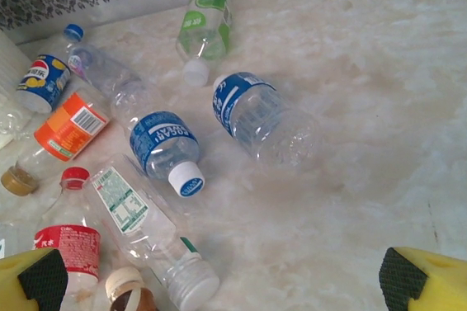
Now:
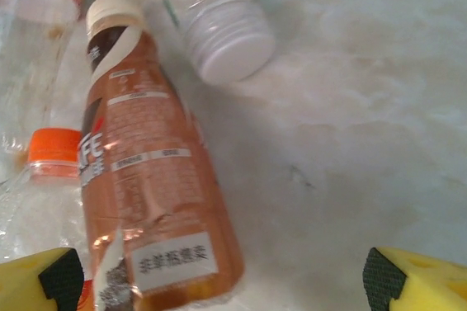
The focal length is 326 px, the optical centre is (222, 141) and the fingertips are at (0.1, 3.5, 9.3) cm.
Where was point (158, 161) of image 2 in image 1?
out of view
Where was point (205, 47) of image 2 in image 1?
[180, 293]
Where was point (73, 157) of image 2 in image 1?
out of view
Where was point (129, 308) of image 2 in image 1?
out of view
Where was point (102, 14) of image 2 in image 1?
[118, 283]
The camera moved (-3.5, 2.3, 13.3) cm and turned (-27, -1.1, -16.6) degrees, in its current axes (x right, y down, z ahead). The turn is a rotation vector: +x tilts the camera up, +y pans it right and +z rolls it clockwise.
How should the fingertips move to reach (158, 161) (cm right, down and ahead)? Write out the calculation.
Match in image 1: out of view, so can't triangulate
Depth by eye ≈ 12.3 cm
Right of the camera = (x − centre x) × depth ÷ focal length = (158 − 222) × 12.3 ÷ 326 = -2.4 cm
Down from the camera = (y − centre y) × depth ÷ focal length = (161 − 141) × 12.3 ÷ 326 = 0.8 cm
Offset = (right, down, depth) − fingertips = (-2.4, 0.8, 12.3) − (0.1, 3.5, 9.3) = (-2.5, -2.7, 3.0) cm
Between the fingers? no
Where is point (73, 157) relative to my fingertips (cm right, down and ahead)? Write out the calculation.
Match in image 1: out of view, so can't triangulate
Depth by eye ≈ 15.6 cm
Right of the camera = (x − centre x) × depth ÷ focal length = (73 − 222) × 15.6 ÷ 326 = -7.1 cm
Down from the camera = (y − centre y) × depth ÷ focal length = (157 − 141) × 15.6 ÷ 326 = 0.8 cm
Offset = (right, down, depth) − fingertips = (-7.1, 0.8, 15.6) − (0.1, 3.5, 9.3) = (-7.2, -2.7, 6.3) cm
Between the fingers? no
